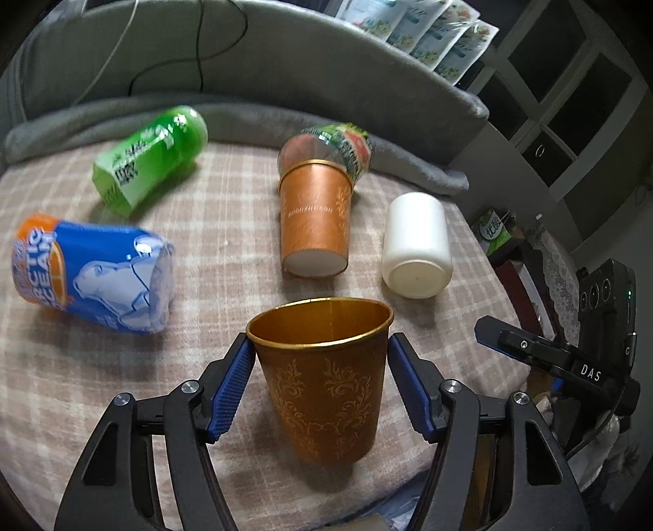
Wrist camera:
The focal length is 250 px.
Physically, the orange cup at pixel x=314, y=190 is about 4.0 inches in length.
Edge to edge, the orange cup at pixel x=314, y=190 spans 2.2 inches.
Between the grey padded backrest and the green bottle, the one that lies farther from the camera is the grey padded backrest.
